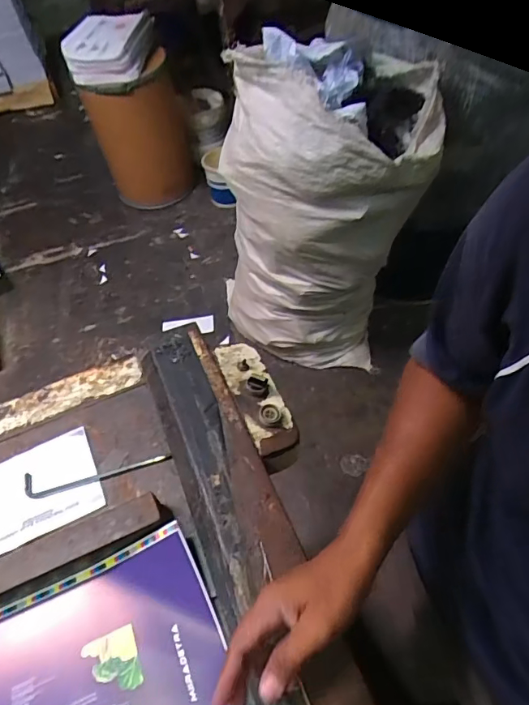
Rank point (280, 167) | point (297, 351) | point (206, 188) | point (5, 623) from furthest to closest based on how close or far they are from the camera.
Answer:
1. point (206, 188)
2. point (297, 351)
3. point (280, 167)
4. point (5, 623)

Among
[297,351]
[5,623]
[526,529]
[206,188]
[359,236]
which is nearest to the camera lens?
[526,529]

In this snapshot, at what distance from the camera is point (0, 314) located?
191.8 cm

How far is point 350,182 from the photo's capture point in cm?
98.3

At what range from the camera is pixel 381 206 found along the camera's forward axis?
1058 mm

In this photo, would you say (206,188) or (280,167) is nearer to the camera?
(280,167)

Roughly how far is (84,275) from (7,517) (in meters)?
1.57

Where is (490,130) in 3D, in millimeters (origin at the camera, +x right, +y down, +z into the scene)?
(547, -537, 1155)

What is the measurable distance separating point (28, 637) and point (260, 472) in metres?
0.29

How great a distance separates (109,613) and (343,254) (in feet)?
2.97

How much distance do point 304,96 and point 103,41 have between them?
1.38 meters

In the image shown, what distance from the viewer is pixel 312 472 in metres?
1.33

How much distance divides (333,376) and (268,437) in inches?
39.42

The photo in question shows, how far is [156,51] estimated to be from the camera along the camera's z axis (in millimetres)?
1813

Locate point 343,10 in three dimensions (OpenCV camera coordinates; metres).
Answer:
(0.192, -0.828, 1.155)

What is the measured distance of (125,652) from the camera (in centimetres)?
47.8

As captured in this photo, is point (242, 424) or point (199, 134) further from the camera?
point (199, 134)

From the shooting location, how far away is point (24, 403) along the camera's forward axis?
66.7cm

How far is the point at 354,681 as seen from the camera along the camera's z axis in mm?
437

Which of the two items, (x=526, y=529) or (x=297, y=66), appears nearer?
(x=526, y=529)

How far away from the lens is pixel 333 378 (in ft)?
5.17

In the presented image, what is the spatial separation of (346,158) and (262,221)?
0.28 meters

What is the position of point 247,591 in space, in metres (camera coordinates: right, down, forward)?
(-0.017, 0.244, 0.485)
